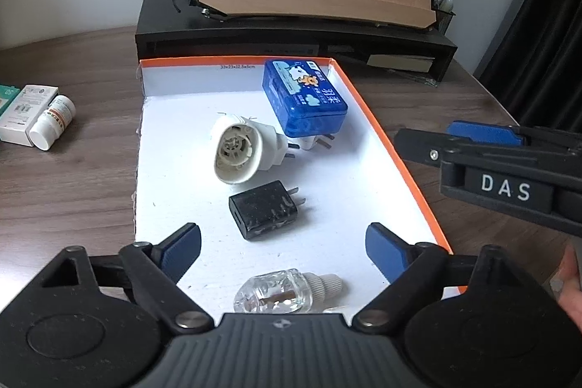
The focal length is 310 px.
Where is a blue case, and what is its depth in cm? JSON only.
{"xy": [304, 98], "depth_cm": 27.6}
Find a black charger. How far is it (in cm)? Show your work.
Position in the image: (265, 210)
Endpoints: (234, 220), (292, 197)
Apparent span = √((292 - 234)² + (220 - 197)²) = 62 px
Real span ≈ 5.0 cm
Depth = focal length × real span / apparent span = 310 × 5.0 / 62 = 25.0 cm
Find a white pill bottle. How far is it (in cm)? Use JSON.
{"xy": [52, 123], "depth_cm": 25.2}
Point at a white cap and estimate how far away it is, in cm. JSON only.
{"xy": [328, 286], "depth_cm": 21.1}
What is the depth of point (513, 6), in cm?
67.3
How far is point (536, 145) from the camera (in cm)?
14.8
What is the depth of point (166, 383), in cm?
4.1
